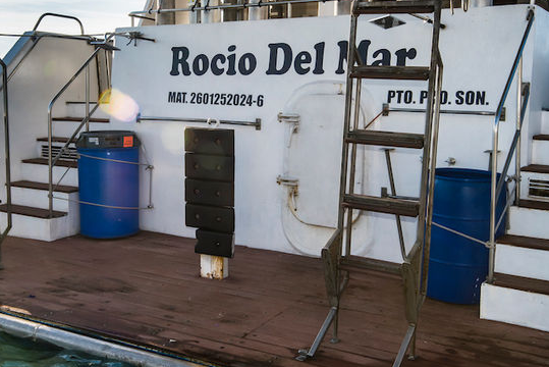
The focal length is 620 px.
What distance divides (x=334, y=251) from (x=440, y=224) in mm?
1288

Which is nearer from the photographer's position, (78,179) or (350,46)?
(350,46)

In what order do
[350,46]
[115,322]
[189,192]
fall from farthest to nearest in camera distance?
1. [189,192]
2. [115,322]
3. [350,46]

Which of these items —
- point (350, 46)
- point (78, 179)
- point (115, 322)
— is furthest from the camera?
point (78, 179)

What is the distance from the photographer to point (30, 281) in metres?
5.12

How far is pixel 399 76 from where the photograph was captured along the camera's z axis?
3.48m

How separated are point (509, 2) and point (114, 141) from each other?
8013mm

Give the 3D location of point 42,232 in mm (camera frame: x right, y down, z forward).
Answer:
(-2463, 525, 6471)

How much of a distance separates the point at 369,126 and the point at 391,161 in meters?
0.39

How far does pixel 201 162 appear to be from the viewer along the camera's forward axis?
5.16m

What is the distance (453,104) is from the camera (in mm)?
5471

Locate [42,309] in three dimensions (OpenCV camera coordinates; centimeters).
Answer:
(-170, 92, 448)

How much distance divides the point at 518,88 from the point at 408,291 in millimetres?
2191

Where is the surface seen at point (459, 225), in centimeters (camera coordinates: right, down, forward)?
(132, 30, 458)

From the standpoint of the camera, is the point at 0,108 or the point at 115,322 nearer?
the point at 115,322

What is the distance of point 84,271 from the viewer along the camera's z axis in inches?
213

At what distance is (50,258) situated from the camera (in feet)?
19.1

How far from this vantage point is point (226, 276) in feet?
17.5

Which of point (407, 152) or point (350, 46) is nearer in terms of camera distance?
point (350, 46)

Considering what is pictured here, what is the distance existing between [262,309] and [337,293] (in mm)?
986

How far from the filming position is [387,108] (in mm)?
5698

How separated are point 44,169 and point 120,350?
3.88 m

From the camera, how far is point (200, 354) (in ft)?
12.3
